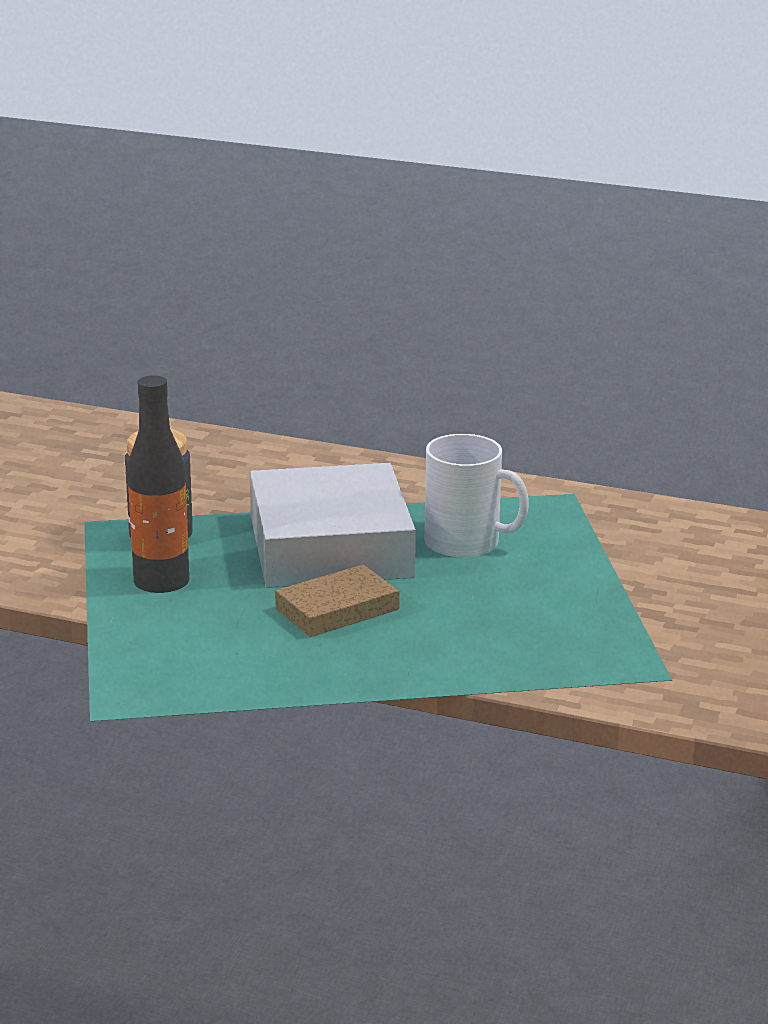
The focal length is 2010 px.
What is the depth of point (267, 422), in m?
4.856
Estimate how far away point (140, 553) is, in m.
2.122
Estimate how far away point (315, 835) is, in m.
3.346
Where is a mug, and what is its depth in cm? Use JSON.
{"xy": [467, 495], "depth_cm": 218.2}
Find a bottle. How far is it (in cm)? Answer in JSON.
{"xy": [157, 496], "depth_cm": 208.6}
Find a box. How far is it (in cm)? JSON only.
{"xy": [330, 522], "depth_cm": 215.7}
